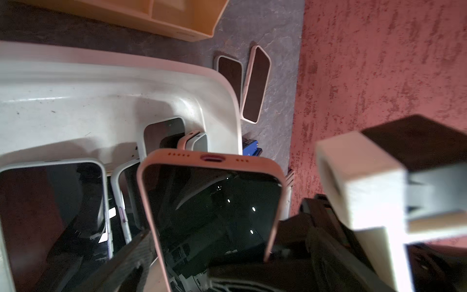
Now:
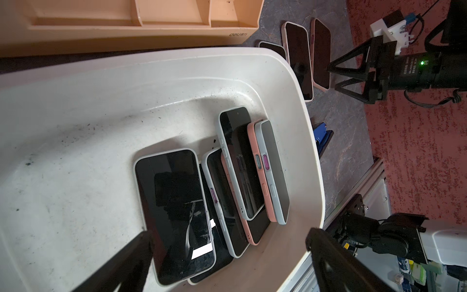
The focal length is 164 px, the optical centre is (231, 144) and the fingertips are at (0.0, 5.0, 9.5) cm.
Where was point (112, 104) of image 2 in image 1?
out of view
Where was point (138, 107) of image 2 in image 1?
[13, 93]
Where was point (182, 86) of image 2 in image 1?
[97, 79]
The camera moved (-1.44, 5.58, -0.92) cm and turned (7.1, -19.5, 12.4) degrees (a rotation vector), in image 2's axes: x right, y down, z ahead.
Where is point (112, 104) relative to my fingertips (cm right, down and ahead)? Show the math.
Same point in image 1: out of view, so can't triangulate
Estimated depth ~ 17.2 cm
Right of the camera ~ -12.6 cm
Down from the camera ~ -4.0 cm
Offset = (right, down, depth) - fingertips = (-12.6, -4.0, 17.2) - (0.0, 5.0, 9.5) = (-12.6, -9.0, 7.7) cm
If I closed now, would that point be between the fingertips? no
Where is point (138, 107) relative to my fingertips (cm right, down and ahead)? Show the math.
Same point in image 1: (13, 93)
Lens distortion: small
Without the rotation = (13, 93) rotated by (-7.1, 19.5, -12.4) degrees = (122, 154)
Disparity in y = 154 - 107 = 47 px
Pixels from centre = 154 - 144 = 10 px
Depth = (focal length * move down - pixels from centre * move ahead) / disparity = (164 * 5.58 - 10 * (-0.92)) / 47 = (915.12 - (-9.2)) / 47 = 924.32 / 47 = 19.7 cm
Right of the camera ~ -11.3 cm
Down from the camera ~ -4.2 cm
Offset = (right, down, depth) - fingertips = (-11.3, -4.2, 19.7) - (0.0, 5.0, 9.5) = (-11.3, -9.2, 10.2) cm
If I closed now, would that point be between the fingertips? no
